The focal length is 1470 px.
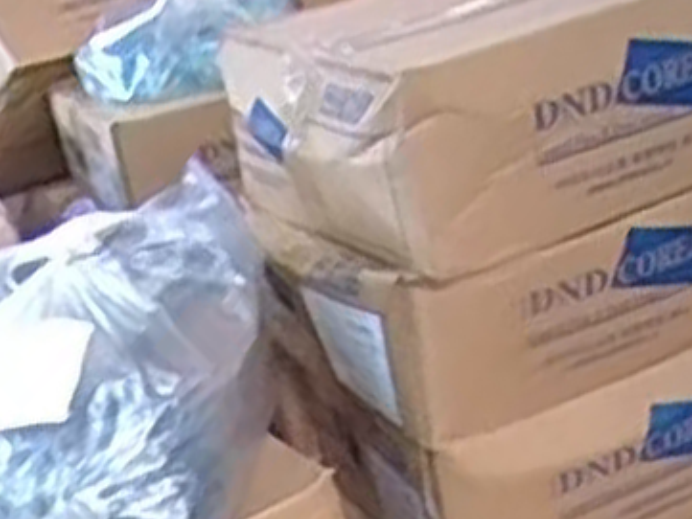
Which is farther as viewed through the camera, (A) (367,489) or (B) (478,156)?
(A) (367,489)

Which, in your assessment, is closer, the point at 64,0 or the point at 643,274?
the point at 643,274

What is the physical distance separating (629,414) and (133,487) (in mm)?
347

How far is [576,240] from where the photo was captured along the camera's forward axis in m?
0.935

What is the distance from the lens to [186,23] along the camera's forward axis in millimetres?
1570

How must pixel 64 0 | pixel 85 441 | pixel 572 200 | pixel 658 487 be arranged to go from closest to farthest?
pixel 85 441
pixel 572 200
pixel 658 487
pixel 64 0

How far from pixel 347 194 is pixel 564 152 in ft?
0.467

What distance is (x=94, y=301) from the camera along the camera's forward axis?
0.903 metres

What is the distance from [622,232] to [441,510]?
221mm

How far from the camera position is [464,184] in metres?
0.895

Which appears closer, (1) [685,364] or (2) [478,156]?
(2) [478,156]

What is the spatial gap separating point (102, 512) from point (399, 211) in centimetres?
24.8

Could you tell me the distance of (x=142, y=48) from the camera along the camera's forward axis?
62.58 inches

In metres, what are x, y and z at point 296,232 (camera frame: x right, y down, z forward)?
(-0.035, -0.019, 1.056)

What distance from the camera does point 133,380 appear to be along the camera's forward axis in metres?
0.852

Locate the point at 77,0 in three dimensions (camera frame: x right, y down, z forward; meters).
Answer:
(-0.313, -0.305, 1.771)

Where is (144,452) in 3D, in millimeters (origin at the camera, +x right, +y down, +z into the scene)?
(-112, 108, 837)

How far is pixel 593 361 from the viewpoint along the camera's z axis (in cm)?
96.7

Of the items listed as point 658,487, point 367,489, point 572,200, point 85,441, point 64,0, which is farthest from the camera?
point 64,0

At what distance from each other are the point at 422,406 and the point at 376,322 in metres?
0.063

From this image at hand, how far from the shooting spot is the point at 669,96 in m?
0.962

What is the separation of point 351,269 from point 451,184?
4.44 inches

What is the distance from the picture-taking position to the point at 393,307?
0.938 metres
